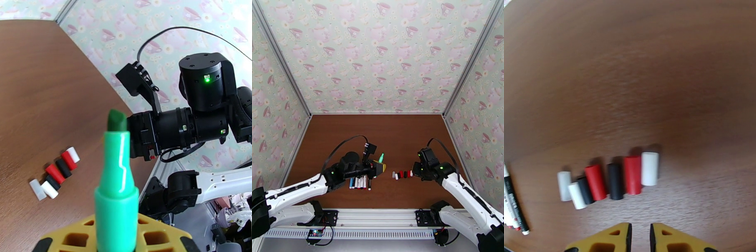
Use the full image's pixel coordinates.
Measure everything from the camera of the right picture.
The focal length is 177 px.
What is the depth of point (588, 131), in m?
0.19
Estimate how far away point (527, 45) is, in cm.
21.2
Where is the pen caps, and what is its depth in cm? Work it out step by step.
Position in the image: (613, 177)
Edge pixels: (613, 162), (617, 200)
Size in the image = sqrt((617 - 613)**2 + (200 - 162)**2) = 38 px
Physical size ~ 4.1 cm
Distance = focal length * physical size / size in the image = 177 * 4.1 / 38 = 19.1 cm
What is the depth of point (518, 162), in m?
0.23
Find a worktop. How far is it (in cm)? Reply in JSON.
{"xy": [670, 82], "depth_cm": 17.0}
